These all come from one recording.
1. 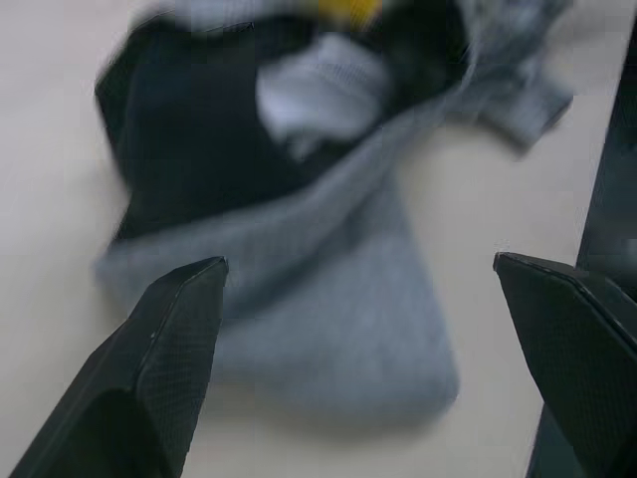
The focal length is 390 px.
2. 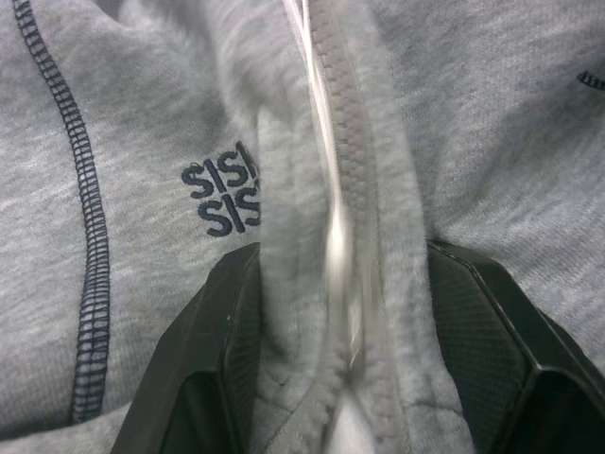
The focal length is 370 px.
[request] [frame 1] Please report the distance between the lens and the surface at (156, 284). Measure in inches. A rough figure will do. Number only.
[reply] 3
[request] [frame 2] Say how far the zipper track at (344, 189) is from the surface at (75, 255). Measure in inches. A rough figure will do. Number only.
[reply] 3
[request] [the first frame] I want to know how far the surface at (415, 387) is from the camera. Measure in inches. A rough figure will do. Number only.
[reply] 7
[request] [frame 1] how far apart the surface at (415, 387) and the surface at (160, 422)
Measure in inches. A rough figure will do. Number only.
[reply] 6
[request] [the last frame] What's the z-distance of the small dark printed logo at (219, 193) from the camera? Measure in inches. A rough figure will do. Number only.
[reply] 4
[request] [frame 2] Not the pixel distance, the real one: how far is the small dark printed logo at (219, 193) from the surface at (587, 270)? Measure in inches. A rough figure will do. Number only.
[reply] 4
